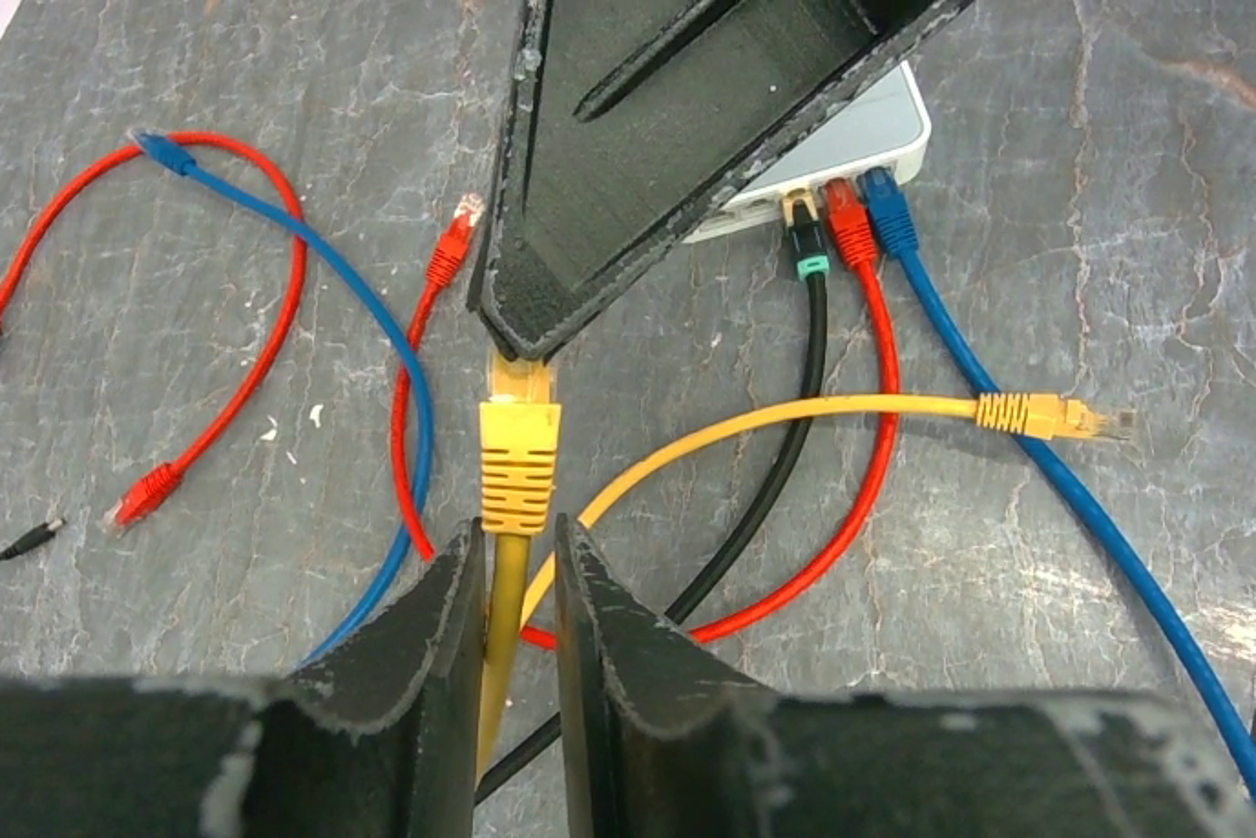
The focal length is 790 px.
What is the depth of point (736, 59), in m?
0.12
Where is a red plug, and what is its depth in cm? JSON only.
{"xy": [844, 209], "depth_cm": 29.7}
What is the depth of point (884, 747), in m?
0.03
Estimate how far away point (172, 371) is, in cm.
39.3
